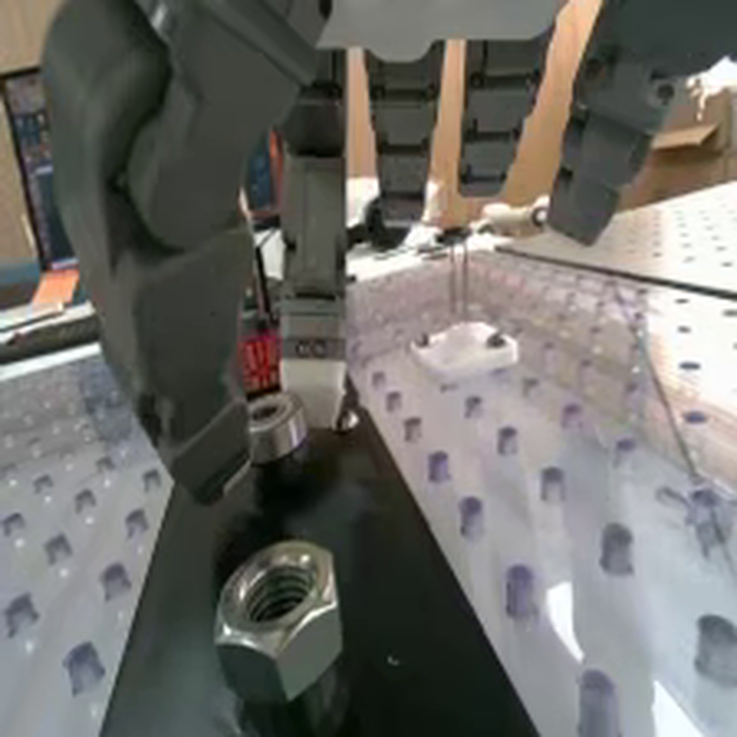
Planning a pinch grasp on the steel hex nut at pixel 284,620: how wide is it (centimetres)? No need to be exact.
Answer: 2cm, roughly.
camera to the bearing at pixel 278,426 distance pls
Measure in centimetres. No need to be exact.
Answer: Maybe 13cm.
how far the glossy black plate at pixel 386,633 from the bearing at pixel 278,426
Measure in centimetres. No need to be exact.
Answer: About 6cm, straight-line.
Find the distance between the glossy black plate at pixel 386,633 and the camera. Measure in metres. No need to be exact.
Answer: I'd say 0.08m.
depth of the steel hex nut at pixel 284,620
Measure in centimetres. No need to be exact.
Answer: Roughly 7cm from the viewpoint.
